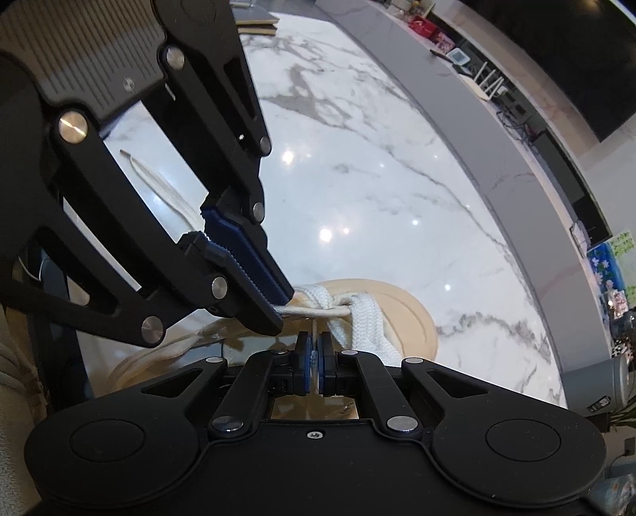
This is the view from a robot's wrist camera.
<question>Checking: how far is the spot near (402,314) from my camera right now?</question>
<answer>220 mm</answer>
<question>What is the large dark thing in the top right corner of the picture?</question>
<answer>It looks like a big black screen, probably a television.</answer>
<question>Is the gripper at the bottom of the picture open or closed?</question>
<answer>Nearly closed</answer>
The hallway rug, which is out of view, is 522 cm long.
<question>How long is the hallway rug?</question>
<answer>The hallway rug is 522 cm long.</answer>
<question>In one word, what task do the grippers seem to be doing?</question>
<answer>Lacing</answer>
